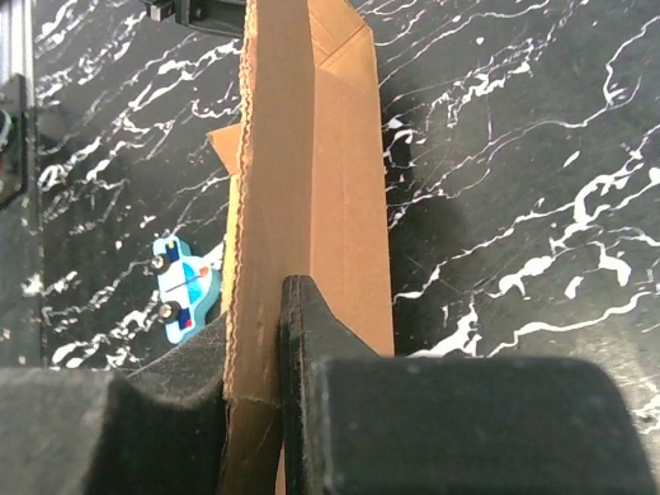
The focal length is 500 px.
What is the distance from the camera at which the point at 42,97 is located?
560mm

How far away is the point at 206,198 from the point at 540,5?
26.1cm

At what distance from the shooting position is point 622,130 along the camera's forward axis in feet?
0.85

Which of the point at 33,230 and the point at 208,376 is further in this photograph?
the point at 33,230

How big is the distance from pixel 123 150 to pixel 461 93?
1.008 feet

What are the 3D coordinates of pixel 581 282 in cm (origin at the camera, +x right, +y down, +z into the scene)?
(12.1, 1.7, 24.6)

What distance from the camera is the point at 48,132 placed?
1.724 feet

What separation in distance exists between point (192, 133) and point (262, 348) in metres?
0.35

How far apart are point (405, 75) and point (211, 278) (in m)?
0.19

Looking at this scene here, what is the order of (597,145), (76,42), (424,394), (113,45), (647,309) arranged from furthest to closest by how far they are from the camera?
(76,42) → (113,45) → (597,145) → (647,309) → (424,394)

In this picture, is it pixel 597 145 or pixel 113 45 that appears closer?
pixel 597 145

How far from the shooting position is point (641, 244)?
239 millimetres

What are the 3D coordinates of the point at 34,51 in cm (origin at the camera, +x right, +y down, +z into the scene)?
(-38.0, -25.2, 61.2)

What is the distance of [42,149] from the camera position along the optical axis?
0.52 m

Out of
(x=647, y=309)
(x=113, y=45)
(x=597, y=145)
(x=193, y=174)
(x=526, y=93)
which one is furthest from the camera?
(x=113, y=45)

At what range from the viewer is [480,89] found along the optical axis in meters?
0.30

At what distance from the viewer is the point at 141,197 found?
1.366ft

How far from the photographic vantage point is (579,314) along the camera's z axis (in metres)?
0.24

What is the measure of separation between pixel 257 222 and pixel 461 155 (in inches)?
8.53

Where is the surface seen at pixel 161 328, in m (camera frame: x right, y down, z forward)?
(-0.122, 0.058, 0.358)

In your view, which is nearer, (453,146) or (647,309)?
(647,309)

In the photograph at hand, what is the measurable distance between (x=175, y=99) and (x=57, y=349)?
0.777 feet

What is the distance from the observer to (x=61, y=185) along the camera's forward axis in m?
0.48
